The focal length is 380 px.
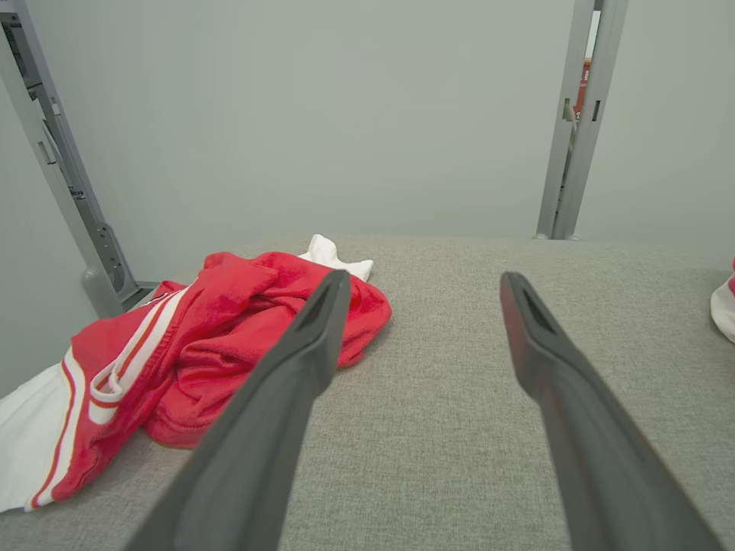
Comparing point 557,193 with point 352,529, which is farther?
point 557,193

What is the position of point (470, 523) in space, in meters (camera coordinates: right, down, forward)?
(0.052, 0.126, 0.186)

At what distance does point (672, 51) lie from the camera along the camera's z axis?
20.73 inches

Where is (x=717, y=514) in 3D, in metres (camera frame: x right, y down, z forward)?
(0.179, 0.125, 0.169)

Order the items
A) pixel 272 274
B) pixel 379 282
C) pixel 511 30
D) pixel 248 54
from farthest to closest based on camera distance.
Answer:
pixel 248 54 → pixel 511 30 → pixel 379 282 → pixel 272 274

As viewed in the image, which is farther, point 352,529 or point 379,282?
point 379,282

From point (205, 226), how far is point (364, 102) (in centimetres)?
45.3

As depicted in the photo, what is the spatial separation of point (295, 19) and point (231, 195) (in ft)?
1.19

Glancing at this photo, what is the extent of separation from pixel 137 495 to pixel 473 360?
0.719 feet

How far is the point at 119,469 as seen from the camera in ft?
0.76

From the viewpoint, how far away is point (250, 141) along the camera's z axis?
29.29 inches

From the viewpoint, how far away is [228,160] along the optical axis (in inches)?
30.45

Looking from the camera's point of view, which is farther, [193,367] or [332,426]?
[193,367]

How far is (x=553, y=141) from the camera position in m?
0.64

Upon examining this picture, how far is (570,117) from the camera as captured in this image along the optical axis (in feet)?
2.01

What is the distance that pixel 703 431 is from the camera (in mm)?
203

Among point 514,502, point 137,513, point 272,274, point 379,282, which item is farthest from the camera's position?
point 379,282

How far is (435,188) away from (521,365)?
676mm

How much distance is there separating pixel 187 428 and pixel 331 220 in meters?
0.61

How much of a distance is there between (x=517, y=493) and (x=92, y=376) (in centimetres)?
30.2

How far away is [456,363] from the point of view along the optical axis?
0.884ft

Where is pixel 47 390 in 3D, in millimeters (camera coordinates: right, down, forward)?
(-243, 88, 303)

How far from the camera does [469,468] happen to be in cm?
20.7
